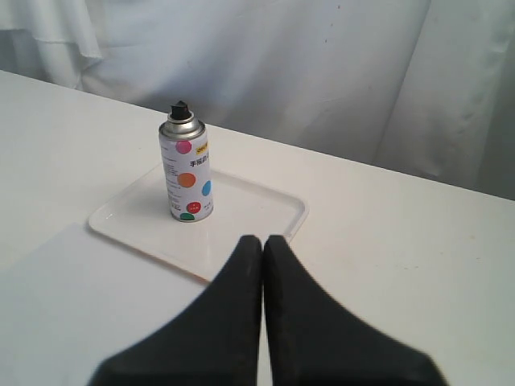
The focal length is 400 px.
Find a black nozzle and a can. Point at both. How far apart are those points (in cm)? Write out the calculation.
Black nozzle: at (181, 112), depth ≈ 46.5 cm
Can: at (183, 134), depth ≈ 46.0 cm
Gap in the image plane ≈ 2.6 cm
Depth gap = 46.5 - 46.0 = 0.5 cm
Distance = √(gap in the image plane² + depth gap²) = √(2.6² + 0.5²) = 2.6 cm
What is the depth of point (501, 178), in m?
0.811
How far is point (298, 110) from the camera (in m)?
0.884
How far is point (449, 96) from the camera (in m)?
0.739
